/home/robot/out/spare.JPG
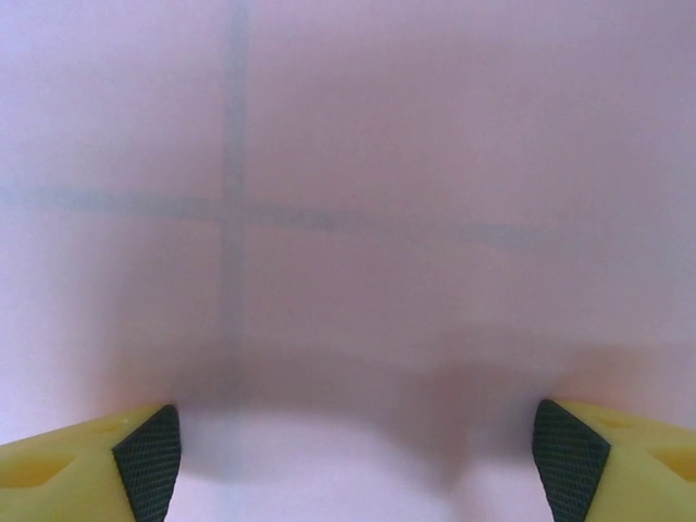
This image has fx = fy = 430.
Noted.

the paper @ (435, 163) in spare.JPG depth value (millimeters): 79
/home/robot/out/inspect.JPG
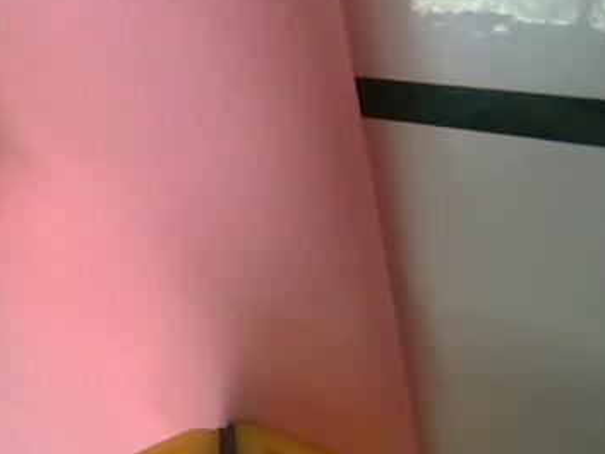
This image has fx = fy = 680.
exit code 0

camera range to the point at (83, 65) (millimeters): 84
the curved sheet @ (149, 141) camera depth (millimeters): 81
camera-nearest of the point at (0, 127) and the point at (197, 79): point at (197, 79)
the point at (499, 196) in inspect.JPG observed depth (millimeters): 66
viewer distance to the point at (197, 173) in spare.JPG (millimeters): 80
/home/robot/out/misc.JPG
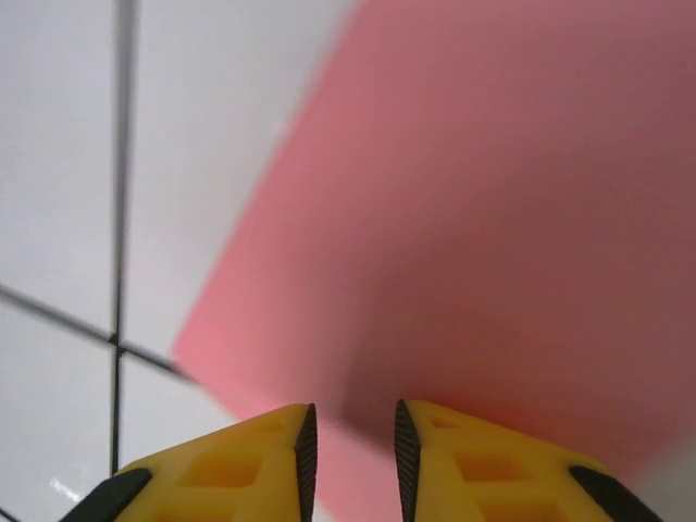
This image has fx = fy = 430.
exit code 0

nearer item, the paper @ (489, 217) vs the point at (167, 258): paper @ (489, 217)
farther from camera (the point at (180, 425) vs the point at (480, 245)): point at (180, 425)
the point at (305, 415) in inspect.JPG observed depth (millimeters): 83
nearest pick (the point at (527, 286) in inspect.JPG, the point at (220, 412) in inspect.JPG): point at (527, 286) in inspect.JPG
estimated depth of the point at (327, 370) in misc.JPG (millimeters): 103
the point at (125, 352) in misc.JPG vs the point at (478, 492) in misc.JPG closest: point at (478, 492) in misc.JPG
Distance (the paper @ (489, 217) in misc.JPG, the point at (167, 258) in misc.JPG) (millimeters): 83
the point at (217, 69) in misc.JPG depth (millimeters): 97
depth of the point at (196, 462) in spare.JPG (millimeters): 96
